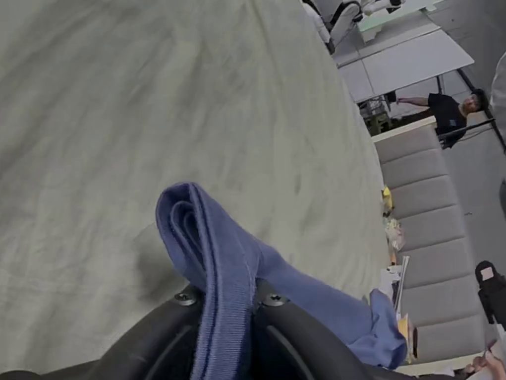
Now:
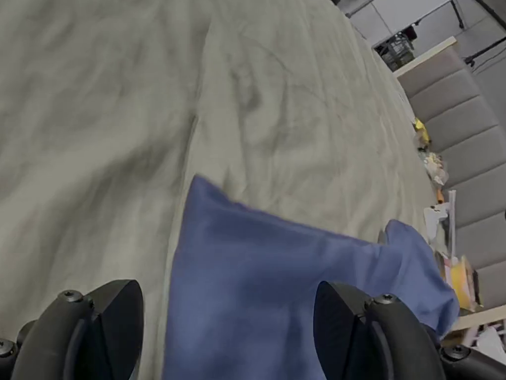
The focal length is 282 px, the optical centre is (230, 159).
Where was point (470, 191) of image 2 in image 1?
[421, 258]
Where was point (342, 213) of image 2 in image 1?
[345, 280]
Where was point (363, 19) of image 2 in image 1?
[350, 74]
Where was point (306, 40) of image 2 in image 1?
[330, 123]
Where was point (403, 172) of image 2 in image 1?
[374, 240]
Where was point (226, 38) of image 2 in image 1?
[300, 136]
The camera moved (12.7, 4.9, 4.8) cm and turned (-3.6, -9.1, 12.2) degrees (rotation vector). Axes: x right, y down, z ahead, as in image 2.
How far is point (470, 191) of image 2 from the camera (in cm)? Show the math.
Match in image 1: (421, 258)
Lens distortion: too large to triangulate
Depth by eye ≈ 78.5 cm
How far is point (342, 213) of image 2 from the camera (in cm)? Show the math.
Match in image 1: (345, 280)
Lens distortion: too large to triangulate
Depth by eye ≈ 28.2 cm
